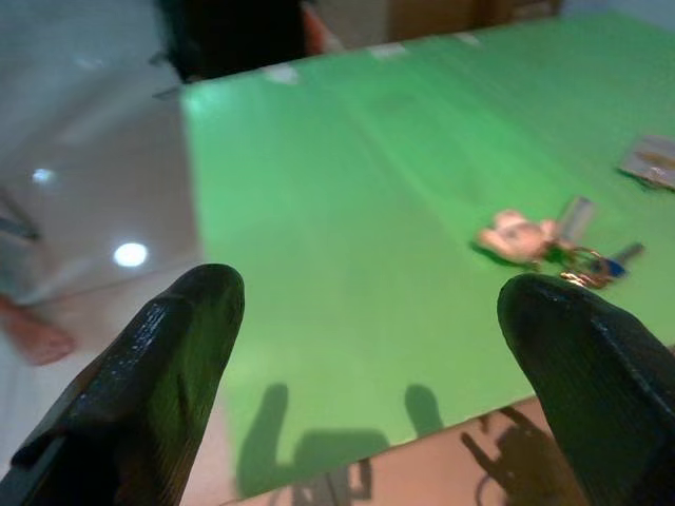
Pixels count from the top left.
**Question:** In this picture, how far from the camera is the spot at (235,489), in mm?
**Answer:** 209 mm

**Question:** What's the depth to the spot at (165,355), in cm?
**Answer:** 6.4 cm

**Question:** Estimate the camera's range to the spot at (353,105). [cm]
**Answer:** 44.5 cm

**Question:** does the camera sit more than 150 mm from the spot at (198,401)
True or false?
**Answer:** false

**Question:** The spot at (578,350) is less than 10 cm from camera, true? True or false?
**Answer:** true

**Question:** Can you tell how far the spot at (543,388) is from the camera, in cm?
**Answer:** 8.5 cm

